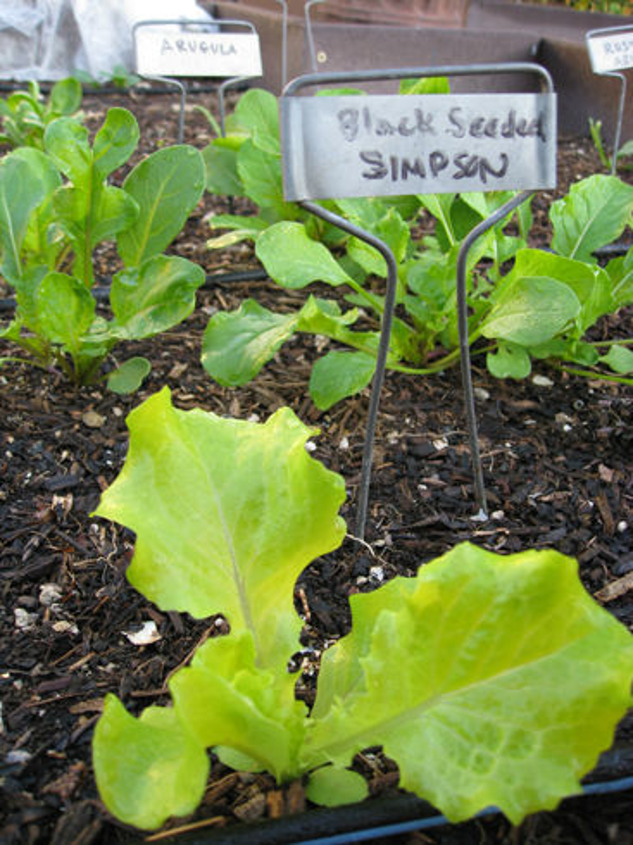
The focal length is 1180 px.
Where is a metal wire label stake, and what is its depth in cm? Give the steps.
Pixel: (416, 166)
Edge pixels: (361, 535), (426, 69)
Span in the image = sqrt((426 - 361)^2 + (535 - 69)^2) = 471 px
Actual span ≈ 14.7 cm
Depth = focal length * actual span / span in the image = 1180 * 14.7 / 471 = 36.8 cm
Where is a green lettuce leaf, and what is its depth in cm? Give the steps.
Pixel: (225, 516)
Edge pixels: (145, 402), (297, 633)
Span in the image = sqrt((297 - 145)^2 + (633 - 402)^2) = 277 px
Actual span ≈ 8.2 cm
Depth = focal length * actual span / span in the image = 1180 * 8.2 / 277 = 34.9 cm
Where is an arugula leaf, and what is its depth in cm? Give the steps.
Pixel: (161, 200)
Edge pixels: (130, 266), (185, 145)
Span in the image = sqrt((185 - 130)^2 + (266 - 145)^2) = 133 px
Actual span ≈ 5.6 cm
Depth = focal length * actual span / span in the image = 1180 * 5.6 / 133 = 49.7 cm
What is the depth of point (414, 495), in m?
0.451
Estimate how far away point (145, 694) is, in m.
0.363
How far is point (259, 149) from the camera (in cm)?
56.3
